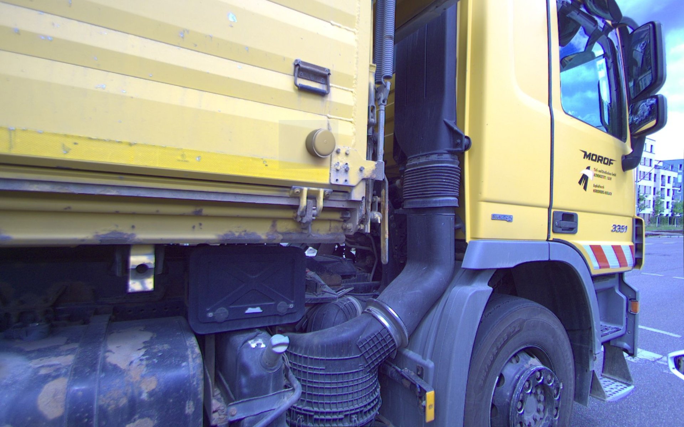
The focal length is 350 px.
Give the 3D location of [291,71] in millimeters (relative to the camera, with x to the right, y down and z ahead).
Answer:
(-167, -438, 1106)

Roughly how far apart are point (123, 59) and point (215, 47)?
15.4 inches

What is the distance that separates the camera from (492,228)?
1568 millimetres

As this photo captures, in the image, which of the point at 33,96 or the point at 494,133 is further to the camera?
the point at 494,133

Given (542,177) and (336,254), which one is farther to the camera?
(336,254)

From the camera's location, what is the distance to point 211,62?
1.03 m

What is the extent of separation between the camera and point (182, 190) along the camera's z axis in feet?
3.45

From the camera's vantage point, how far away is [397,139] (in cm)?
214

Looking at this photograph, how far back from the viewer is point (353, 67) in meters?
1.20

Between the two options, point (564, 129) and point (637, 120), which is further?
point (637, 120)

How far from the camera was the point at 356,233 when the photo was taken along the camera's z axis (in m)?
2.69

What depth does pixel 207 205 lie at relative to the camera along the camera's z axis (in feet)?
3.42

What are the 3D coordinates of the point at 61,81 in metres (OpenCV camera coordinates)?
(-0.85, -0.39, 1.05)

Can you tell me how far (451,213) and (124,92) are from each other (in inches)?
57.4

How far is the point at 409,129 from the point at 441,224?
504mm

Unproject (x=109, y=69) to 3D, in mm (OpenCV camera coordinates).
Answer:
(-745, -448, 1114)

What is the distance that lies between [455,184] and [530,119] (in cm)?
48

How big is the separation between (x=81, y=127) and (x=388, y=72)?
0.98 m

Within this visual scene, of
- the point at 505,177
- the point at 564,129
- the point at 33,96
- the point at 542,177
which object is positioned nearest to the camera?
the point at 33,96

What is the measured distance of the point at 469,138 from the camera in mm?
1699

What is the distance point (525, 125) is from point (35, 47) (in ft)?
6.52

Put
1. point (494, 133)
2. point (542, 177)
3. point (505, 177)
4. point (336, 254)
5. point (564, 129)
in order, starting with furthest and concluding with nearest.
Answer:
point (336, 254) > point (564, 129) > point (542, 177) > point (505, 177) > point (494, 133)

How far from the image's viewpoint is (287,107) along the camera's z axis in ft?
3.73
